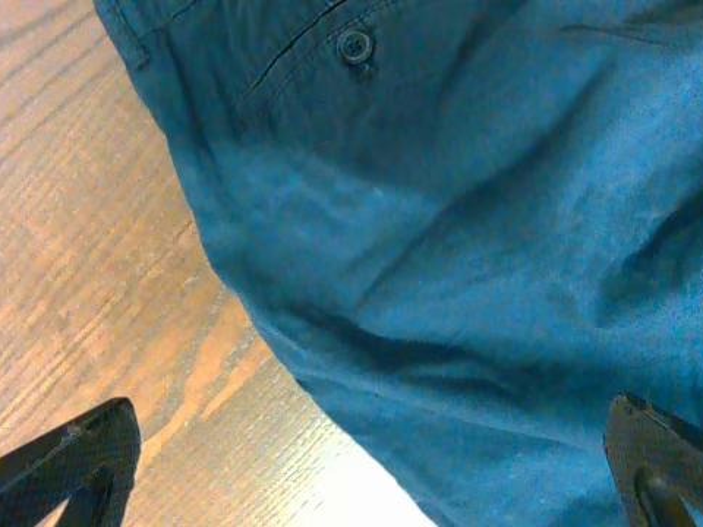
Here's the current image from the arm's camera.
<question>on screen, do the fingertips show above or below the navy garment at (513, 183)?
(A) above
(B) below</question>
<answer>(B)</answer>
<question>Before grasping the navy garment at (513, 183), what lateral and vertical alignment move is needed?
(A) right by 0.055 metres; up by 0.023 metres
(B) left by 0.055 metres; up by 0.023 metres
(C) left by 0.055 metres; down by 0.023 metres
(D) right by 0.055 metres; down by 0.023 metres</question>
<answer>(A)</answer>
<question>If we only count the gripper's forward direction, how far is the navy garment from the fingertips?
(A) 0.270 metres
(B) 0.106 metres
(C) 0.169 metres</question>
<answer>(B)</answer>
